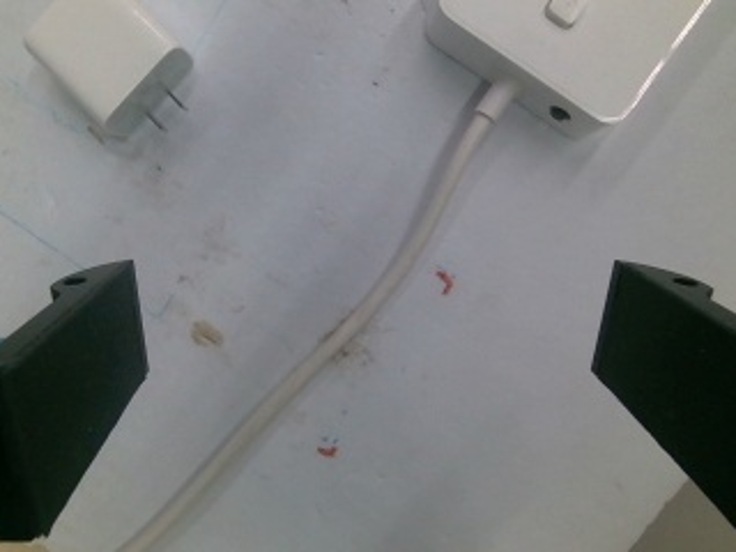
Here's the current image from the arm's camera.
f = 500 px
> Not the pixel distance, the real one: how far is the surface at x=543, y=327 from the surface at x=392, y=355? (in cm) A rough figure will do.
~7 cm
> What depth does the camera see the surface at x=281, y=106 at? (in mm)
218 mm or so.
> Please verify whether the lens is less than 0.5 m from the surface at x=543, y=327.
yes
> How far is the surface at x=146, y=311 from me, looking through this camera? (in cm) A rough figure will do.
Looks like 22 cm.
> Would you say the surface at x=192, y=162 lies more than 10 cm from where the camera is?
yes
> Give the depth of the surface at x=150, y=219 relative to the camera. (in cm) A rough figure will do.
Depth: 22 cm.
